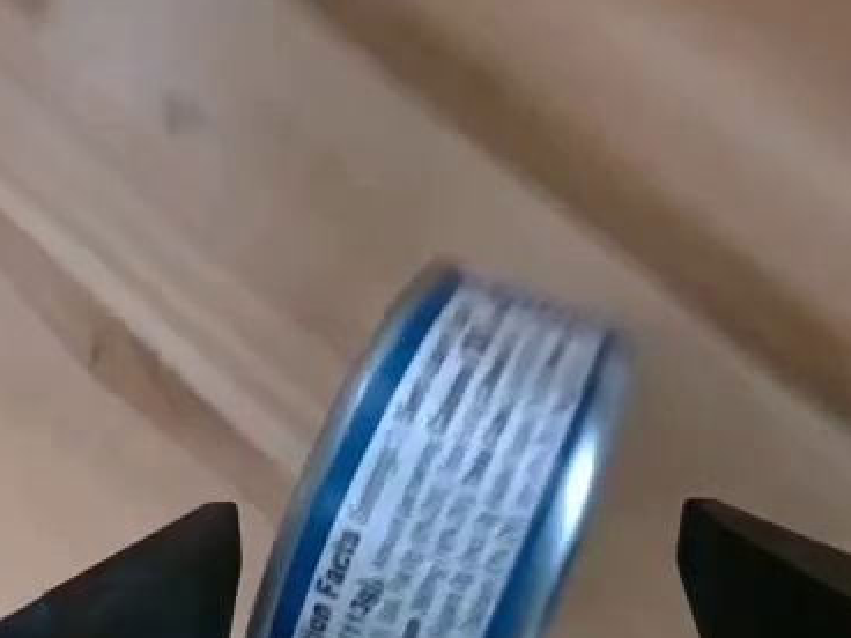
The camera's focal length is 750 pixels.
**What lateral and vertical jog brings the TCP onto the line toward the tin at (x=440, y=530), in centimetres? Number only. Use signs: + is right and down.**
-0.5, -0.8

